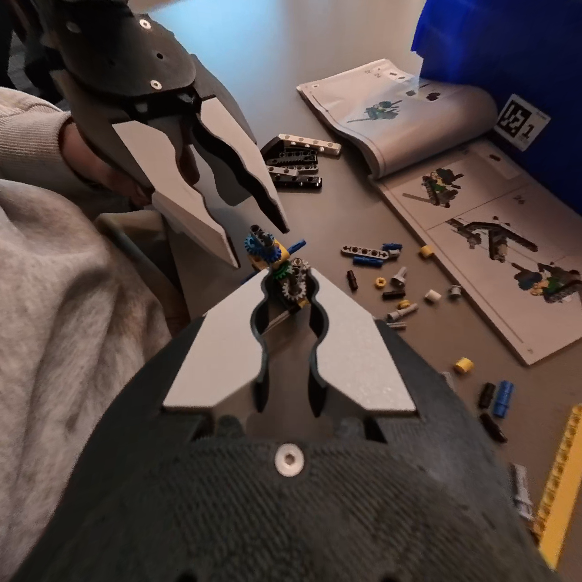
Comparing point x=465, y=393 with point x=502, y=219, the object at greater depth is point x=502, y=219.
Point x=156, y=400 appears at a camera distance of 6.5 cm.
Seen from the camera, point x=556, y=509 lies at a depth of 13.0 cm.
The distance from the camera to point x=125, y=74 comes out to 13.8 cm.
distance from point x=125, y=74 to point x=204, y=246 is roughly 10.3 cm
